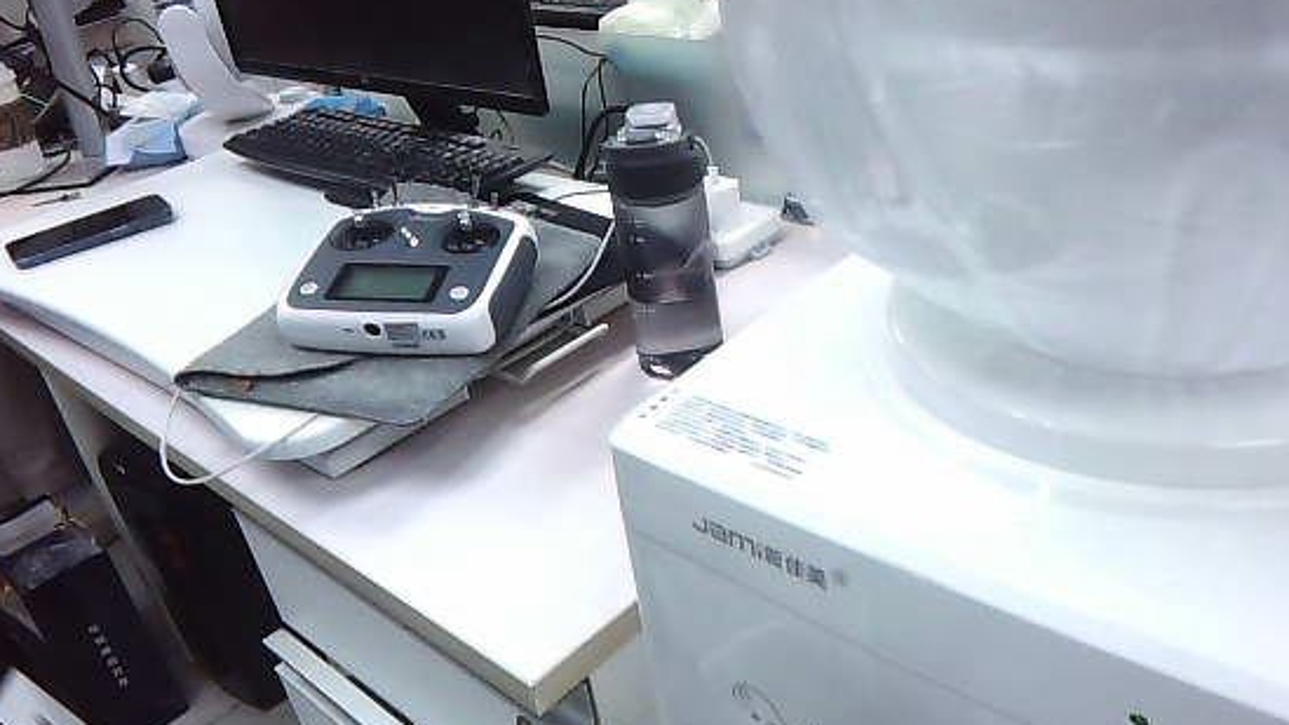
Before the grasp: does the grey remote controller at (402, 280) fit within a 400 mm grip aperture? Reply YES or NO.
YES.
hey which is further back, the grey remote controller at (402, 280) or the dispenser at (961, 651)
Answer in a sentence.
The grey remote controller is deeper.
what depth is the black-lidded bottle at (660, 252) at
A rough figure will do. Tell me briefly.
Estimated at 788 mm.
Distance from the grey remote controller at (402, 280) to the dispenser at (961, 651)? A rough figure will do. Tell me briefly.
Around 573 mm.
